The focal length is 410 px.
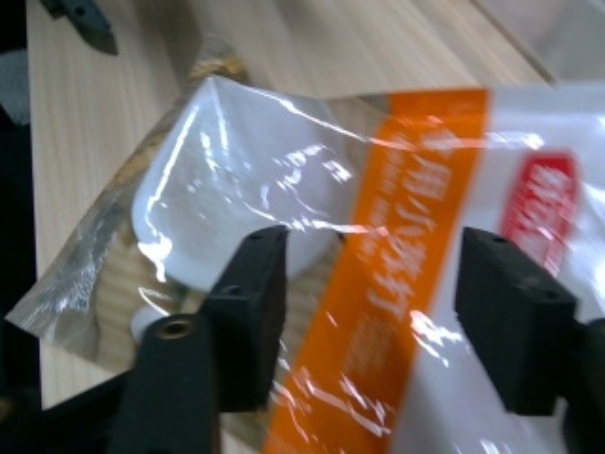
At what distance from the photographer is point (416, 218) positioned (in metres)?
0.15

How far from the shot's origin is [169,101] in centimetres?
23.2

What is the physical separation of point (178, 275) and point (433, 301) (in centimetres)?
9.1

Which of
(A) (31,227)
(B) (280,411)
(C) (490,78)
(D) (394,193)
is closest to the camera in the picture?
(B) (280,411)

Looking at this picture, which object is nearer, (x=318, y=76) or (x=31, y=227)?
(x=318, y=76)

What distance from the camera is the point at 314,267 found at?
14.8 cm

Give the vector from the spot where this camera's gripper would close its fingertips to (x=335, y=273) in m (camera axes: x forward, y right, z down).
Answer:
(0.035, -0.005, 0.008)

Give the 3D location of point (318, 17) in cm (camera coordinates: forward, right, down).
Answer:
(24.5, 1.0, -12.5)

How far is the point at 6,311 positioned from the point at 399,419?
0.21 metres

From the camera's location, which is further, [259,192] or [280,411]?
[259,192]

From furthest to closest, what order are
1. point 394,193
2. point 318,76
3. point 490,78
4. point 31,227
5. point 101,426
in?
point 31,227 > point 318,76 > point 490,78 > point 394,193 > point 101,426

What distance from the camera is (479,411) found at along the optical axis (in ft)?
0.41

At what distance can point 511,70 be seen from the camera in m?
0.20

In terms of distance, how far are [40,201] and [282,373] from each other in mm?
158

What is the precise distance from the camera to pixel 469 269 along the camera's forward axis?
0.09m

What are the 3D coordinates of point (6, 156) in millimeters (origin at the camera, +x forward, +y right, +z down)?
(318, -218, -52)

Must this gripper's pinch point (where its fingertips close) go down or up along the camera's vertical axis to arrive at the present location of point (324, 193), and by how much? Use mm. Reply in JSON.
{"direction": "up", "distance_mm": 21}

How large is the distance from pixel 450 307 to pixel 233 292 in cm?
8.6

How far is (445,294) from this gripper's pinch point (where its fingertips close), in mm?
41

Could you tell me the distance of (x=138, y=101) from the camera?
236mm

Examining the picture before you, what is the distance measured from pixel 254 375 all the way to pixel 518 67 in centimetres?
20.5

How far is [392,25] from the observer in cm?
23.2

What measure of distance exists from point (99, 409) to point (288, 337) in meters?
0.08

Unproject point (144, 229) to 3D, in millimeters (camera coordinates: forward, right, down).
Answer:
(160, -60, 1)

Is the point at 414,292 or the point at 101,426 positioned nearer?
the point at 101,426

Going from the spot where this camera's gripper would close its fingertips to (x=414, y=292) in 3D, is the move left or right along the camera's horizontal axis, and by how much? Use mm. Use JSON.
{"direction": "right", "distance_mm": 21}

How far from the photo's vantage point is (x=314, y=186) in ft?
0.53
